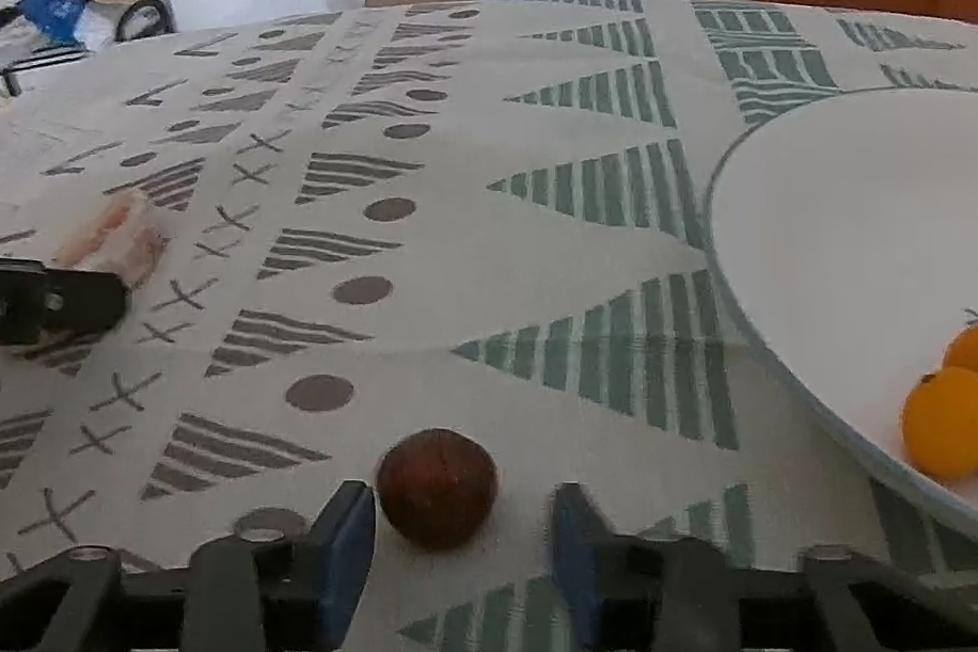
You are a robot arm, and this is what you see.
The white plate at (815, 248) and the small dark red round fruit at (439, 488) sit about thirteen centimetres from each other.
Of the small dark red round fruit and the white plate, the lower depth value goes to the small dark red round fruit.
